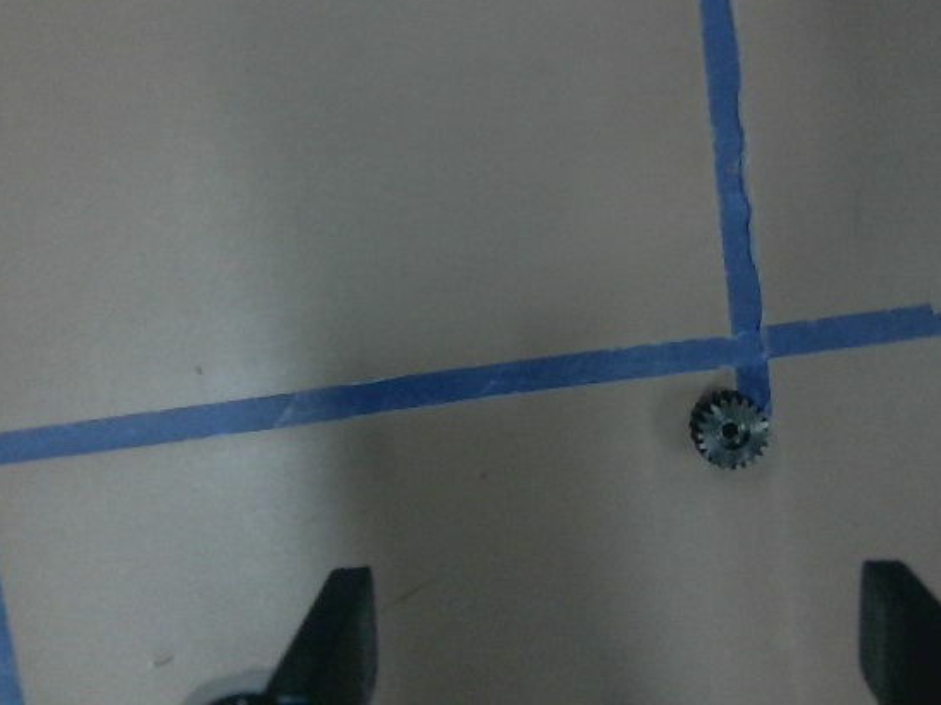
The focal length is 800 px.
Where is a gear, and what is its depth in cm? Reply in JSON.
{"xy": [726, 420], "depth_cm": 23.3}
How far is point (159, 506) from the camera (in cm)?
24.3
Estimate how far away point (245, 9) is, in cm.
22.9
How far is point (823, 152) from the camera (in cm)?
23.1
